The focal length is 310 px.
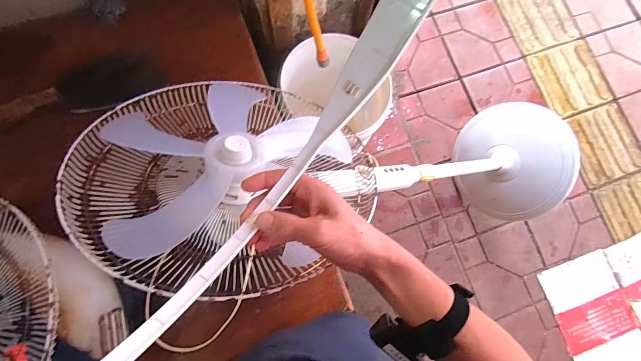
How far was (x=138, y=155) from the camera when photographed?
0.51 m

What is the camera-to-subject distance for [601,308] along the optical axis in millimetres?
1080

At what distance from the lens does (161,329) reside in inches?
9.62

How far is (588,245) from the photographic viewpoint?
112.2 cm

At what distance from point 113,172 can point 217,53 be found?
34.1 cm

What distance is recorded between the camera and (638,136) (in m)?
1.20

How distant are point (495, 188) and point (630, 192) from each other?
1.957ft

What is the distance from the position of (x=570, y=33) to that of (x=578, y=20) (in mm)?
90

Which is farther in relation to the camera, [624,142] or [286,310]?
[624,142]

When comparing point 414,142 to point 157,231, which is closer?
point 157,231

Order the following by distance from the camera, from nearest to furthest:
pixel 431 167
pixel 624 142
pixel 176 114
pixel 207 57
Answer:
pixel 176 114 < pixel 207 57 < pixel 431 167 < pixel 624 142

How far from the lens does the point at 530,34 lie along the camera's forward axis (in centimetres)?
126.7

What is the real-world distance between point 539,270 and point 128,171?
50.87 inches

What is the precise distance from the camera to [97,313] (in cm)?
54.1

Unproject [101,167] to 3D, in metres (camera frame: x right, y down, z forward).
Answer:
(-0.326, -0.019, 0.466)

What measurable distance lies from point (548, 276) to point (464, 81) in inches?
30.37

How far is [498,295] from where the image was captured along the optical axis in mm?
1080

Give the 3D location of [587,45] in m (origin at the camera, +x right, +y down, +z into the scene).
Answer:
(1.076, -0.545, 1.263)

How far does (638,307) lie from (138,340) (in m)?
1.53

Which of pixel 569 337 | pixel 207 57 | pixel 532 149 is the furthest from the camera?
pixel 569 337

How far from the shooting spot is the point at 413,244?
1112 mm

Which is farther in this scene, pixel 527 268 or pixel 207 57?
pixel 527 268

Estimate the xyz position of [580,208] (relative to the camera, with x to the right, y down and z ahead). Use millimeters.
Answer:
(954, 101, 1148)
